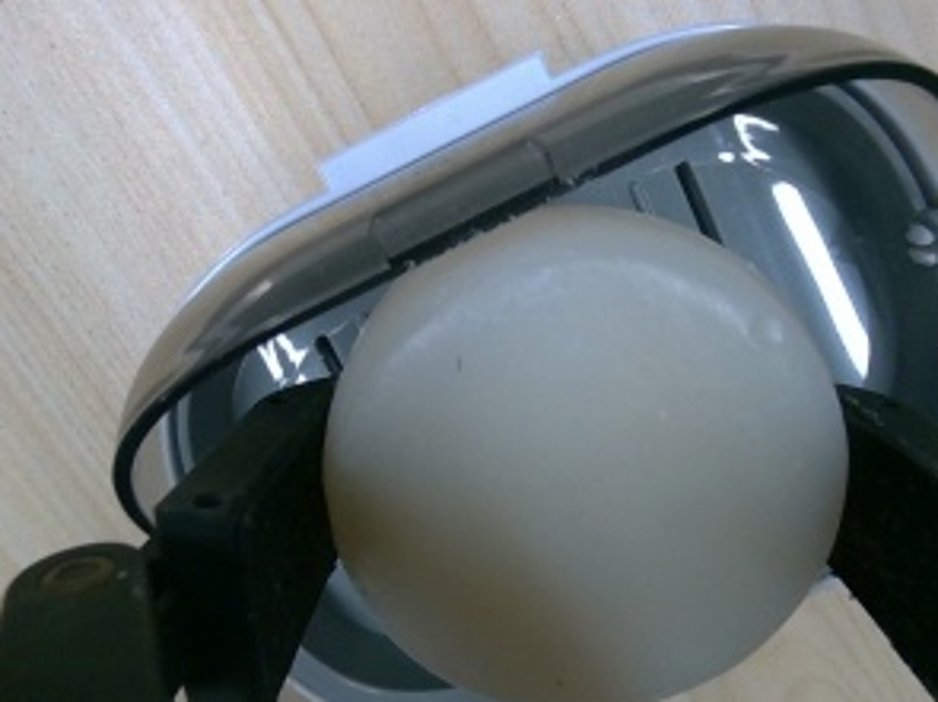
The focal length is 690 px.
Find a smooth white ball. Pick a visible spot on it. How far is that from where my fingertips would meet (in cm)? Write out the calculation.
Where the fingertips would meet: pixel (568, 421), depth ≈ 11.2 cm
Smooth white ball: pixel (586, 452), depth ≈ 7.6 cm
Forward = object depth - fingertip depth = 7.6 - 11.2 = -3.6 cm
Right of the fingertips ≈ -0.1 cm
Down from the fingertips ≈ 0.1 cm
Total distance = sqrt(forward^2 + right^2 + down^2) = sqrt((-3.6)^2 + (-0.1)^2 + 0.1^2) = 3.6 cm
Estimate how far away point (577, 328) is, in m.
0.073
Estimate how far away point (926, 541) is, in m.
0.074
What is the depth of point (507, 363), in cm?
7.4
